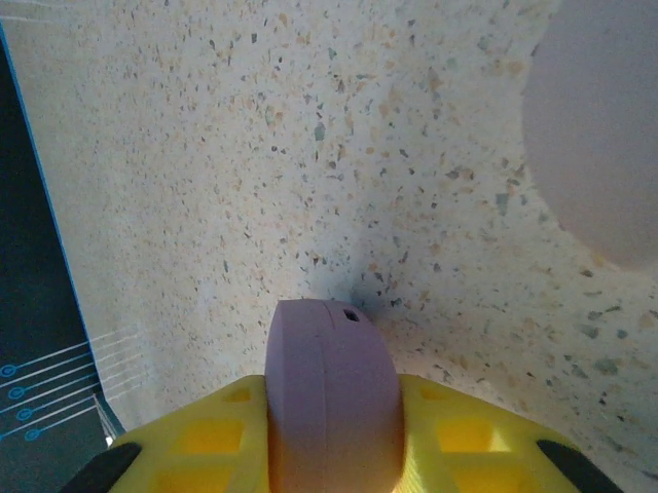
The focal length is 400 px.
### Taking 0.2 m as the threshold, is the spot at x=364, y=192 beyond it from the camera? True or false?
False

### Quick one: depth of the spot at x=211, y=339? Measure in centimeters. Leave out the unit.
21.0

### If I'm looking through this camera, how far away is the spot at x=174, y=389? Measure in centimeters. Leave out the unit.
28.5

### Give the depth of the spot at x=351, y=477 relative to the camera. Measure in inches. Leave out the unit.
3.0

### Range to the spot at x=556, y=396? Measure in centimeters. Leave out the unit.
8.2

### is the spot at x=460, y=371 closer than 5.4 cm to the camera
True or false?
False

